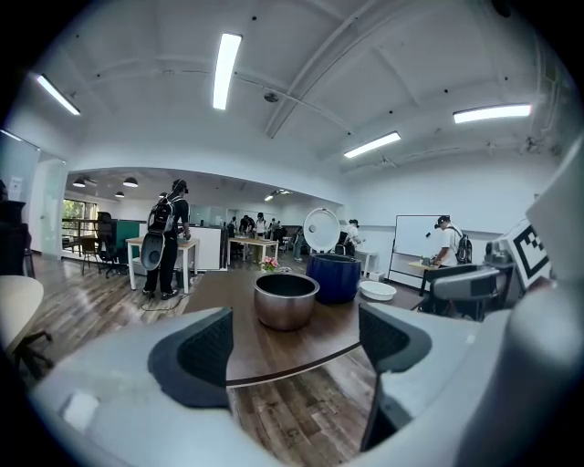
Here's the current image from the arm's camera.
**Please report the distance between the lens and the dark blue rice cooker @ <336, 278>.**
Around 22.7 inches

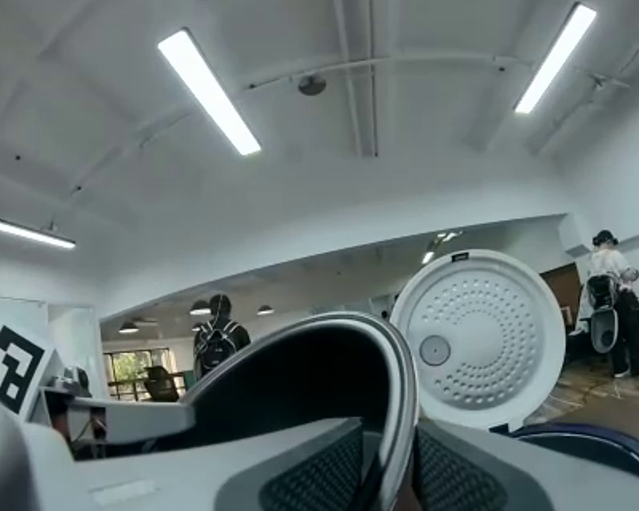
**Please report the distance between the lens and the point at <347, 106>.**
Around 102.6 inches

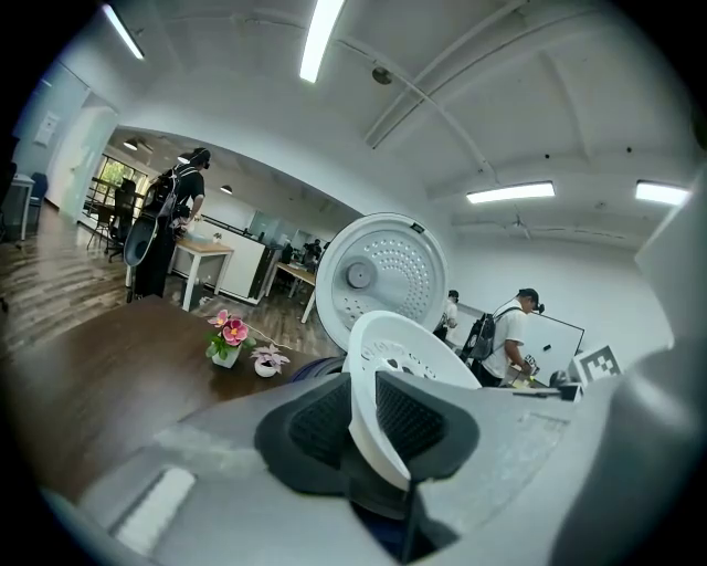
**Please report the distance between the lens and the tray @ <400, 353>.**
Around 7.5 inches

